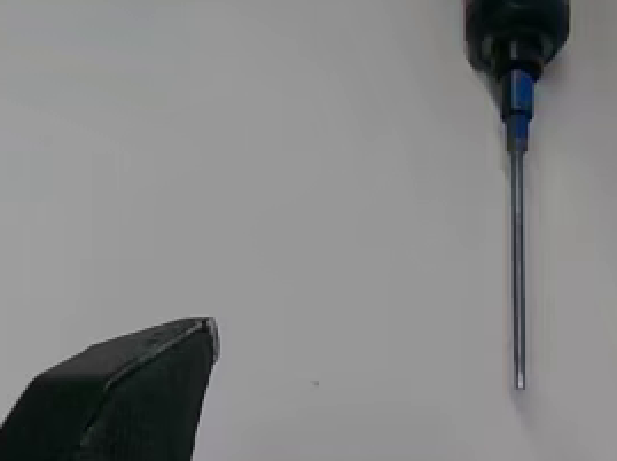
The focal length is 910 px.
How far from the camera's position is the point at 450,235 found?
260 millimetres

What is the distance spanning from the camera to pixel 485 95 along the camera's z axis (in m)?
0.284

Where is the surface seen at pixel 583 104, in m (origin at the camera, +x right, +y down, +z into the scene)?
(0.090, -0.041, 0.286)

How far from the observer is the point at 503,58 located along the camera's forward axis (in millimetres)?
275

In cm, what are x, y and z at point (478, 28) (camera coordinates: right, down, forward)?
(5.3, -6.3, 27.7)

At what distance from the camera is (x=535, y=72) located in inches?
10.92

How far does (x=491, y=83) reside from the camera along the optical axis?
286mm

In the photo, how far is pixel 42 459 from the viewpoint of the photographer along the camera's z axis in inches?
2.72

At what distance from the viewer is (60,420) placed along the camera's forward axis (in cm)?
7.3

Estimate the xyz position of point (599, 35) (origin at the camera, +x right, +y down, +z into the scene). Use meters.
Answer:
(0.099, -0.067, 0.299)

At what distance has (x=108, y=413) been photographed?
75 millimetres

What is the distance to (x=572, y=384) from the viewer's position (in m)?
0.244
